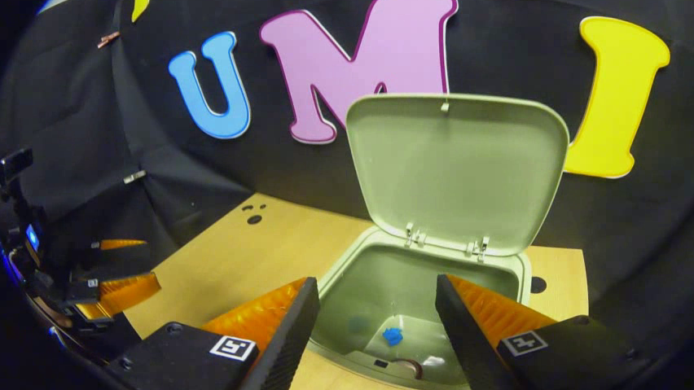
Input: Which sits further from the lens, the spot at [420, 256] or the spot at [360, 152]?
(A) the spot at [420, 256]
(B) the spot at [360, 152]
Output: (A)
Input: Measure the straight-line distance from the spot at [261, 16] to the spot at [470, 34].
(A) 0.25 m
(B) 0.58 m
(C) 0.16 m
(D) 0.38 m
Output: (D)
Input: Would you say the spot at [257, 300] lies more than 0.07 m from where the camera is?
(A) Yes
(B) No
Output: (A)
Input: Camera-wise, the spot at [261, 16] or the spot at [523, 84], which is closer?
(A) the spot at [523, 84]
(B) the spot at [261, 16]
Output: (A)
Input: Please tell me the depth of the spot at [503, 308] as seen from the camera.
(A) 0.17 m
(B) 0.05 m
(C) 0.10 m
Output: (C)
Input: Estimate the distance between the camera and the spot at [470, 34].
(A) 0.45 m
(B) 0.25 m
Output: (B)
